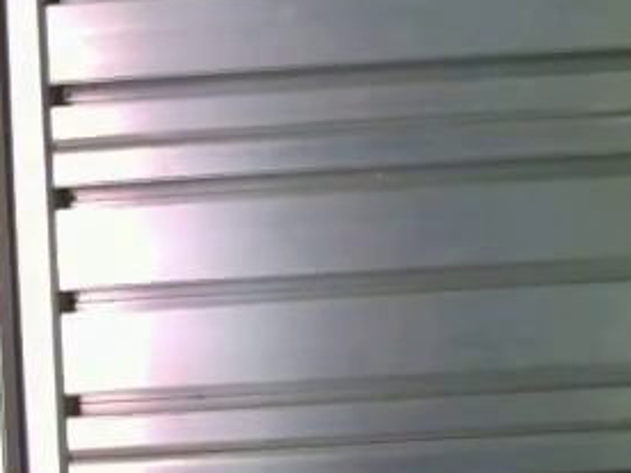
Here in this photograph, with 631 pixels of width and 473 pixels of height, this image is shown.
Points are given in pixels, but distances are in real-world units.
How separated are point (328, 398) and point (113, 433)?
0.271ft

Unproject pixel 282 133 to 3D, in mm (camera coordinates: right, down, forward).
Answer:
(-13, -39, 348)

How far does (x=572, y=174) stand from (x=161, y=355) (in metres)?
0.17

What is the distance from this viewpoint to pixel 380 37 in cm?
35.0

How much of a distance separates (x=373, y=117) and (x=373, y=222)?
0.04 meters

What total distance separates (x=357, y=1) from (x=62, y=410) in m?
0.19

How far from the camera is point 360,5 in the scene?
0.35 meters

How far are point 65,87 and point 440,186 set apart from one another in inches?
5.87

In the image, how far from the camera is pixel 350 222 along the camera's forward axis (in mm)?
344

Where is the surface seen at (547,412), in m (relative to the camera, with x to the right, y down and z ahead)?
(0.087, 0.066, 0.337)

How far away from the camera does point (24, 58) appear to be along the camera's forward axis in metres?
0.35

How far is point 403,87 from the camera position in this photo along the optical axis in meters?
0.35

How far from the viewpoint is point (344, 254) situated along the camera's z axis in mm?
343

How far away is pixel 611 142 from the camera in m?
0.35

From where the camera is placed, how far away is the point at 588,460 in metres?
0.34

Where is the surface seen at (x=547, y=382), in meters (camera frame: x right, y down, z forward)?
(0.087, 0.055, 0.338)

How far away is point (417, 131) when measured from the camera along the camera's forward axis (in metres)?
0.35

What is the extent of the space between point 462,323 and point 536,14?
0.12m
